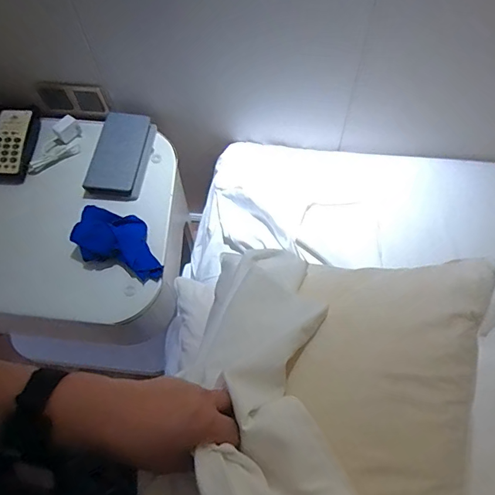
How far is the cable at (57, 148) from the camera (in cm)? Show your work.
Edges: (69, 115), (33, 175)
Real size ≈ 17.6 cm
Apparent size = √((69 - 33)² + (175 - 115)²) = 70 px
Focal length ≈ 420 px
Distance = focal length × real size / apparent size = 420 × 17.6 / 70 = 105.6 cm
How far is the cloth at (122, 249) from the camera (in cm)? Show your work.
Edges: (70, 233), (163, 267)
Real size ≈ 21.5 cm
Apparent size = √((163 - 70)² + (267 - 233)²) = 99 px
Distance = focal length × real size / apparent size = 420 × 21.5 / 99 = 91.2 cm
